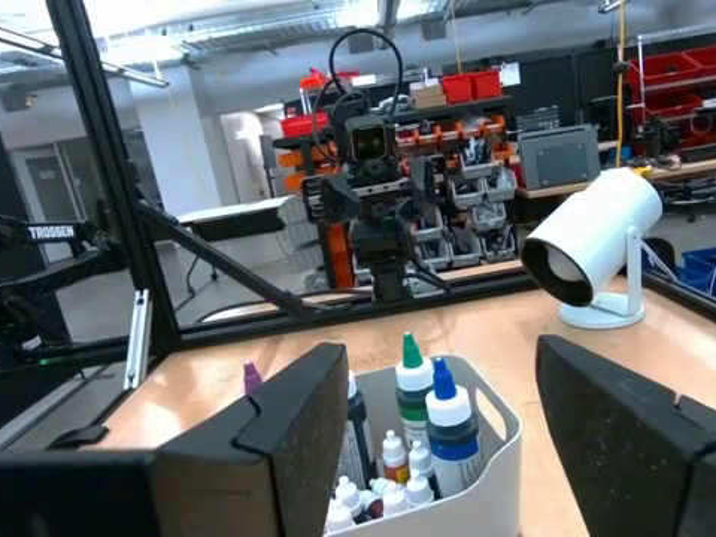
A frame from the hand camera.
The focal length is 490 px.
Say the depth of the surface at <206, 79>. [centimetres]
about 473.1 cm
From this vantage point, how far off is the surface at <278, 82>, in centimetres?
about 472.9 cm
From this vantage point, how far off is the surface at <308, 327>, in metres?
about 0.760 m
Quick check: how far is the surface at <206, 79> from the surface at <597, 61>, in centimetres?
about 371.5 cm
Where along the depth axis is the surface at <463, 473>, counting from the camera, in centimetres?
about 30.0 cm
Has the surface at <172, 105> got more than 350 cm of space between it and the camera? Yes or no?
yes
